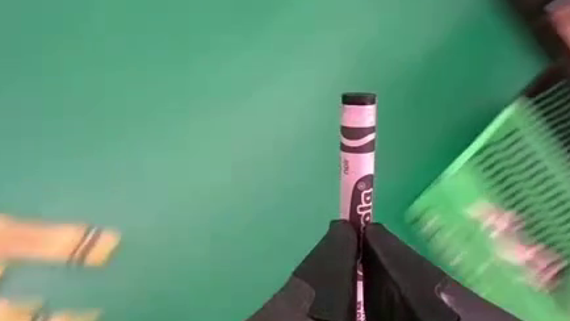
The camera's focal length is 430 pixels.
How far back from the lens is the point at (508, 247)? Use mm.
304 millimeters.
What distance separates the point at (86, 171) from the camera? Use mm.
215 millimeters.
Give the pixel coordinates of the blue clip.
Not visible.
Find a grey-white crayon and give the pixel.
(357, 172)
